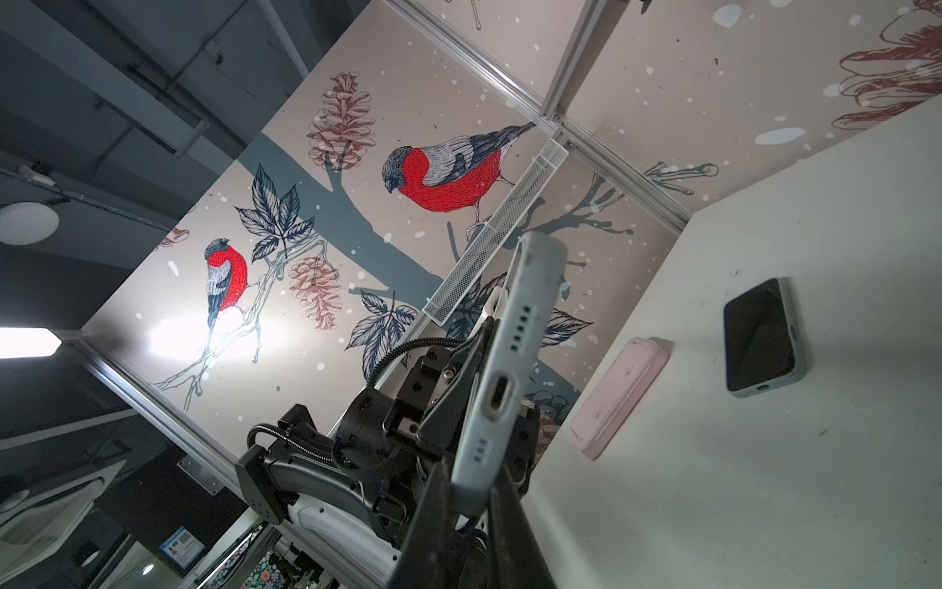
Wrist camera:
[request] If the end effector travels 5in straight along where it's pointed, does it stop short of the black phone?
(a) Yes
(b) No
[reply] (a) Yes
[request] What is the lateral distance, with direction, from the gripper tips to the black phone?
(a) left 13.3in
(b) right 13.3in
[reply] (b) right 13.3in
